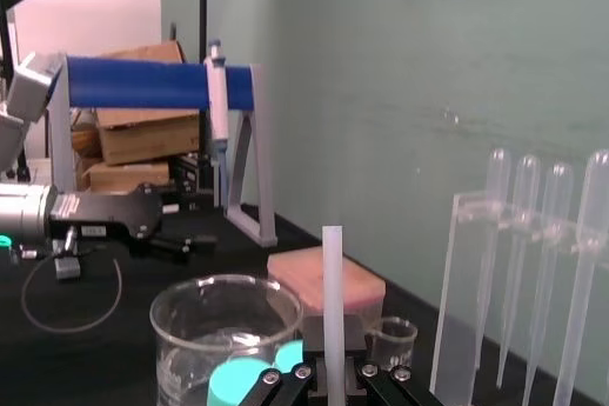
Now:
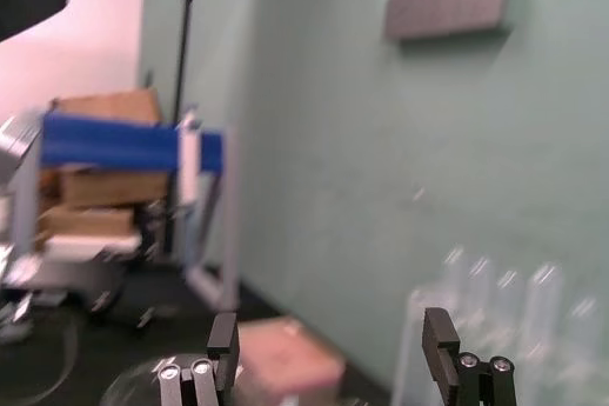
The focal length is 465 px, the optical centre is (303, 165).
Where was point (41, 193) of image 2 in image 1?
[81, 153]
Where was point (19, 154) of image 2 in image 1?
[45, 86]
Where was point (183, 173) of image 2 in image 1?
[213, 108]
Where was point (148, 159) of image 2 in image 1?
[177, 97]
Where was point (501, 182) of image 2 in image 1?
[544, 98]
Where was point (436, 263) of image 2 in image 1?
[477, 188]
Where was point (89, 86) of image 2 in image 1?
[116, 44]
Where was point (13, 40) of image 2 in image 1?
[37, 3]
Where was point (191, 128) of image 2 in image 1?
[216, 62]
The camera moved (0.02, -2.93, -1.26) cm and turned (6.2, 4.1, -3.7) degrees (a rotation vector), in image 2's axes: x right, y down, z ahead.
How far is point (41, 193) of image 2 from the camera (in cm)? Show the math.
In image 1: (81, 153)
Lens distortion: small
Without the rotation = (81, 153) rotated by (-6.2, -4.1, 3.7) degrees = (38, 188)
Disparity in y = 188 - 193 = -5 px, too small to triangulate
Estimated depth ≈ 196.5 cm
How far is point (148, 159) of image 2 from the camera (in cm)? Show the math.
In image 1: (177, 97)
Lens distortion: small
Without the rotation = (177, 97) rotated by (-6.2, -4.1, 3.7) degrees = (145, 138)
Disparity in y = 138 - 159 = -21 px
Pixels from centre = 138 - 165 = -27 px
Depth = (focal length × move down - pixels from centre × move ahead) / disparity = (465 × (-2.93) - (-27) × (-1.26)) / (-21) = (-1362.45 - 34.02) / (-21) = -1396.47 / (-21) = 66.5 cm
